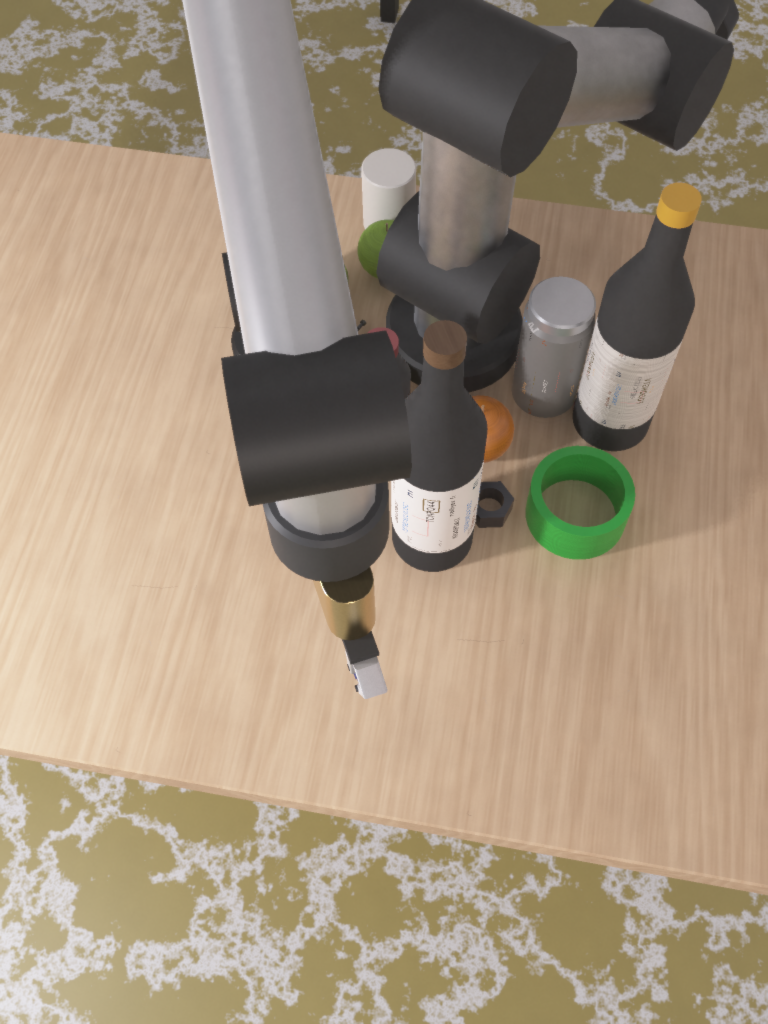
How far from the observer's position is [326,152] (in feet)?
6.883

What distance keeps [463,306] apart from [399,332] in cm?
12.2

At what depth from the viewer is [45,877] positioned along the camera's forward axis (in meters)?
1.458

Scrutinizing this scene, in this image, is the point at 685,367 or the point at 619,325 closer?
the point at 619,325

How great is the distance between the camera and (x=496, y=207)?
0.912 m

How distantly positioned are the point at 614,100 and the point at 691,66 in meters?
0.107

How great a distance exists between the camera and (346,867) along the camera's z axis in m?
1.461

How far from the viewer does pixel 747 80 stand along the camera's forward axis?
2183 millimetres

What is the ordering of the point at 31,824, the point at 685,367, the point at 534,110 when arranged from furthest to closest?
1. the point at 31,824
2. the point at 685,367
3. the point at 534,110

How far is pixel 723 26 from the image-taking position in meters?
1.127

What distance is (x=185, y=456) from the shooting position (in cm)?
105.7

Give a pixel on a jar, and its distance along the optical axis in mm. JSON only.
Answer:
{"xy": [553, 346], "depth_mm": 967}

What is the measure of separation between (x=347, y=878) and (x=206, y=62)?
3.794 ft

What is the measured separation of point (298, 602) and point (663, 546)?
34.3 cm

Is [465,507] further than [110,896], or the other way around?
[110,896]

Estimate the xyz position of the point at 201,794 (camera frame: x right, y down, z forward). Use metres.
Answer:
(-0.255, 0.395, 1.509)

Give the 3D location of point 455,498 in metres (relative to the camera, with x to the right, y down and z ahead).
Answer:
(0.058, -0.011, 0.878)

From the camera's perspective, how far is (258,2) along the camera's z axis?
552 millimetres
